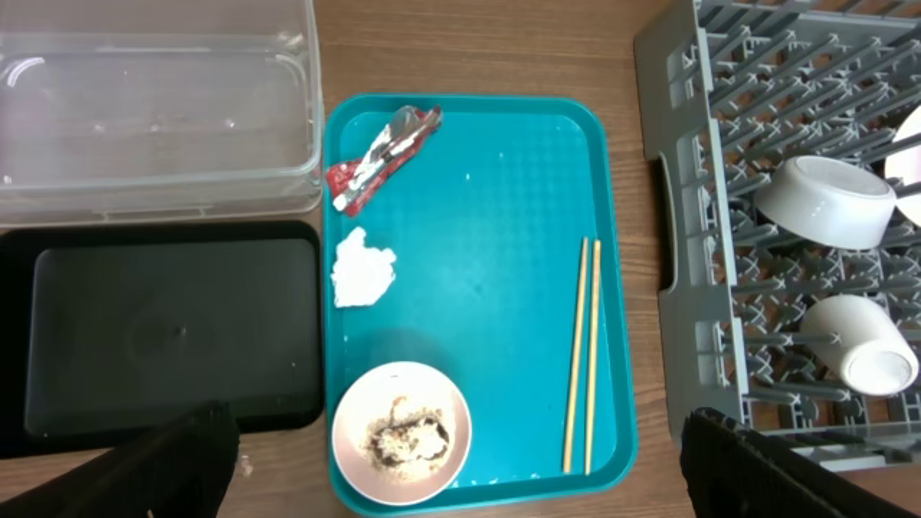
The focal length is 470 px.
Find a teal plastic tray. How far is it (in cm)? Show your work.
Location: (484, 213)
Endpoints: (324, 307), (621, 291)
Size in the image = √((621 − 324)² + (307 − 291)²) = 297 px
Actual size ≈ 30.5 cm
Distance from the camera = focal length × actual size ÷ size in the image = 470 × 30.5 ÷ 297 = 48.3 cm
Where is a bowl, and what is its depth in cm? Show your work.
Location: (407, 380)
Endpoints: (351, 484), (452, 383)
Size in the image = √((452 − 351)² + (484 − 383)²) = 143 px
Actual size ≈ 12.1 cm
Distance from the camera = focal length × actual size ÷ size in the image = 470 × 12.1 ÷ 143 = 39.8 cm
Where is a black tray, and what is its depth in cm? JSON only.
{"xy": [161, 315], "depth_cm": 43.1}
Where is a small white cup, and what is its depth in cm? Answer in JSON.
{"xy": [871, 359], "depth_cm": 41.9}
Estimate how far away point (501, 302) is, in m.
0.48
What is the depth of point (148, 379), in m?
0.42
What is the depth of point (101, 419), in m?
0.41
